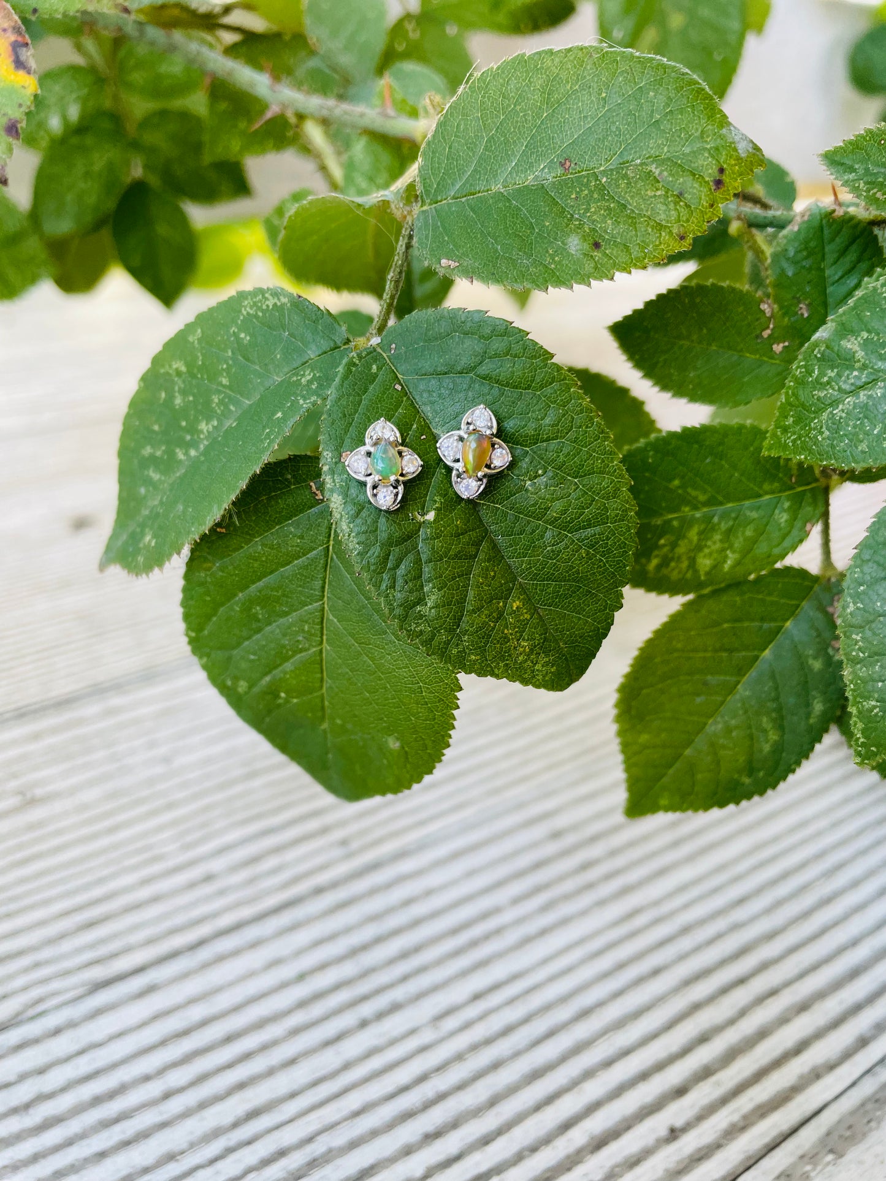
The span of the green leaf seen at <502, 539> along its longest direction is 44 mm.
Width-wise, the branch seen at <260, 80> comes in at 4 mm.
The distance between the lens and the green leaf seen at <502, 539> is 141 mm.
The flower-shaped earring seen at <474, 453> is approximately 8 mm in width.
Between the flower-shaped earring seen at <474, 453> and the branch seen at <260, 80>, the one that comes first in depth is the flower-shaped earring.
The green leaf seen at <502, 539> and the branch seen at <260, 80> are 110 mm apart.
